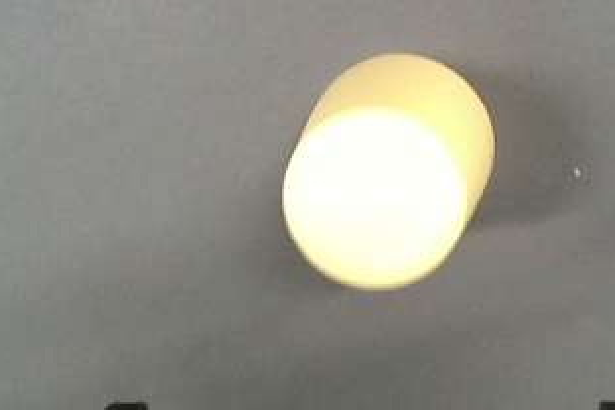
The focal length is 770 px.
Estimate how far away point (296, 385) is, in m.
0.34
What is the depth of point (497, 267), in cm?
32.2
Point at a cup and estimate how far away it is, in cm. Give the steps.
Pixel: (385, 188)
Edges: (304, 130), (471, 214)
Apparent size = √((471 - 304)² + (214 - 130)²) = 187 px
Physical size ≈ 5.8 cm
Distance from the camera = focal length · physical size / apparent size = 770 · 5.8 / 187 = 23.9 cm
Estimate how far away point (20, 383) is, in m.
0.35
